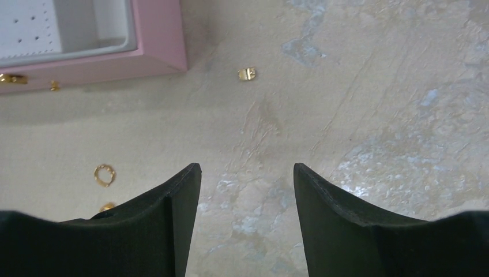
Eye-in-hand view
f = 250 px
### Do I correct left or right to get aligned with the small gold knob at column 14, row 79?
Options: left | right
left

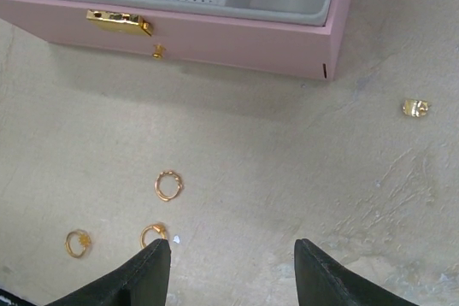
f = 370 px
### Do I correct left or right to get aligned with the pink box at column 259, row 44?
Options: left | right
right

